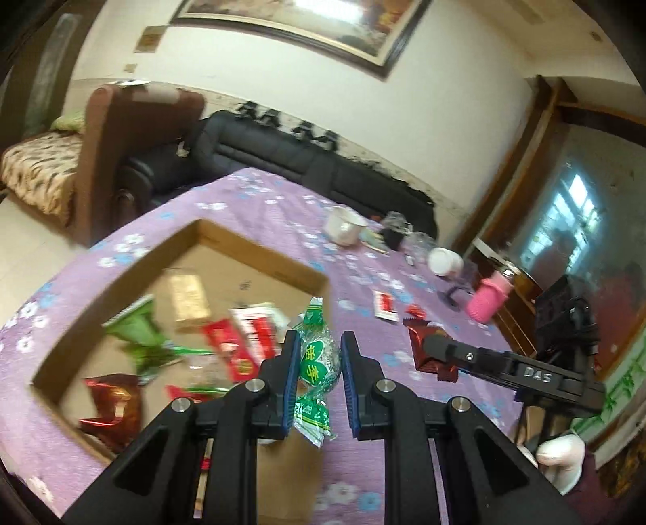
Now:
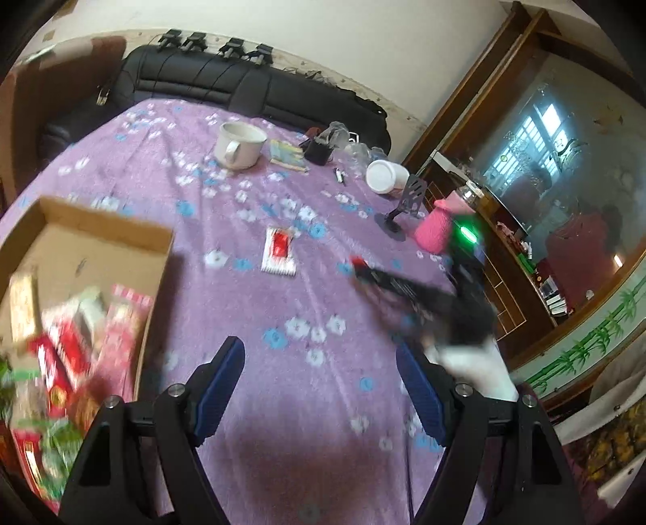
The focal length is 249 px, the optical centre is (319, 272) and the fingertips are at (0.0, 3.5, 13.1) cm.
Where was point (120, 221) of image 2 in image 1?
[284, 262]
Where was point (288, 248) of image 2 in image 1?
[390, 306]
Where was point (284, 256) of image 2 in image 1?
[388, 311]
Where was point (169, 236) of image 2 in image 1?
[323, 281]
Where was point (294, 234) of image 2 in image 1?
[391, 298]
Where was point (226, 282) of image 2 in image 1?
[357, 320]
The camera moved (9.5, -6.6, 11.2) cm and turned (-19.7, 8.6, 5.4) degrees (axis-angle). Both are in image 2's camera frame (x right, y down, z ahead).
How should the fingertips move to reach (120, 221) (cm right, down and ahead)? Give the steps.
Same point in image 1: (284, 262)
Lens distortion: too large to triangulate
Depth ~ 18.0 cm
Right of the camera ~ -19.3 cm
Down from the camera ~ -5.0 cm
From the fingertips = (right, down, depth) - fingertips = (-19.3, -5.0, 18.0) - (0.0, 3.5, 13.1) = (-19.3, -8.5, 4.9) cm
Between the fingers? no
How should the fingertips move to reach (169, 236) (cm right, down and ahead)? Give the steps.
Same point in image 1: (323, 281)
Lens distortion: too large to triangulate
Depth ~ 20.4 cm
Right of the camera ~ -14.3 cm
Down from the camera ~ -3.4 cm
From the fingertips = (right, down, depth) - fingertips = (-14.3, -3.4, 20.4) - (0.0, 3.5, 13.1) = (-14.3, -6.9, 7.3) cm
Between the fingers? no
